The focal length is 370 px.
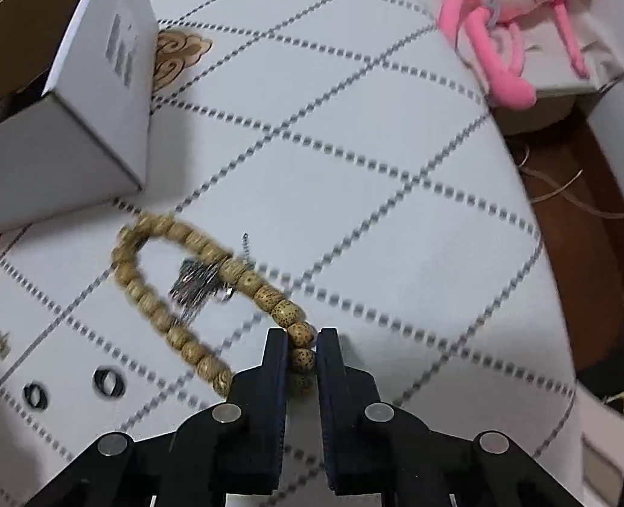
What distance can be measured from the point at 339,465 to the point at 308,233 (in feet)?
0.299

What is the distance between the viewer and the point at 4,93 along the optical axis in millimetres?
178

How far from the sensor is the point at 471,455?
0.205 ft

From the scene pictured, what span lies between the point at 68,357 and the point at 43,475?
0.064 meters

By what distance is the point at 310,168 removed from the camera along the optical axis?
0.149 meters

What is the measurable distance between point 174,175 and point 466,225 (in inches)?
4.87

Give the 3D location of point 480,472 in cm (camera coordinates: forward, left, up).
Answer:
(5.6, -3.2, -4.1)

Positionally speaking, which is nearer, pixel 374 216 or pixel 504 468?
pixel 504 468

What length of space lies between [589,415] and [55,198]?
29.3cm

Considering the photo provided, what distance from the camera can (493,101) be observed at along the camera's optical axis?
42.3 cm

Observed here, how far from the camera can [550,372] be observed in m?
0.119

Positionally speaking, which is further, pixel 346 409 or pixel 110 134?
pixel 110 134

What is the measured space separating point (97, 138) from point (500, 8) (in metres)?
0.644

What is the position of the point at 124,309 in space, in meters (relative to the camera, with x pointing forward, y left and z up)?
(0.137, 0.076, -0.023)

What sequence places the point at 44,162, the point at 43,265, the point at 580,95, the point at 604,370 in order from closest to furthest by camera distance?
the point at 44,162
the point at 43,265
the point at 604,370
the point at 580,95

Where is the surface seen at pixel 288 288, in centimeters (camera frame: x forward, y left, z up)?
(13.6, 0.8, -1.3)

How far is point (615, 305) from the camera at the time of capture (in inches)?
20.87

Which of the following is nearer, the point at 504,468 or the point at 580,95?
the point at 504,468

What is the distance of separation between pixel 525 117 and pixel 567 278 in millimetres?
293

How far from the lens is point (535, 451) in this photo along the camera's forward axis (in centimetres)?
11.0

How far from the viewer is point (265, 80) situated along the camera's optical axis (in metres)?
0.164

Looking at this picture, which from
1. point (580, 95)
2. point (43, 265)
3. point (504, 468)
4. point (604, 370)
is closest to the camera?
point (504, 468)

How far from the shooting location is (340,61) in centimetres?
16.5
